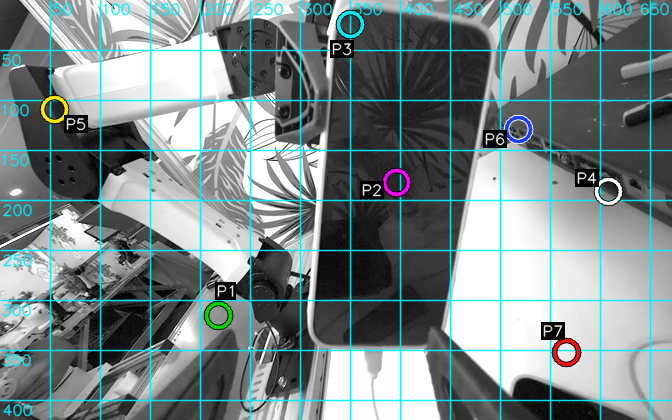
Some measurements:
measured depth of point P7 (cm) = 20
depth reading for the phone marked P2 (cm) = 11
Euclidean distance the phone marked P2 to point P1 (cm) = 68
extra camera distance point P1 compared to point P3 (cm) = 54
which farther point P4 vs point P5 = point P4
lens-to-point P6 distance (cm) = 42
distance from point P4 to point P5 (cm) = 59
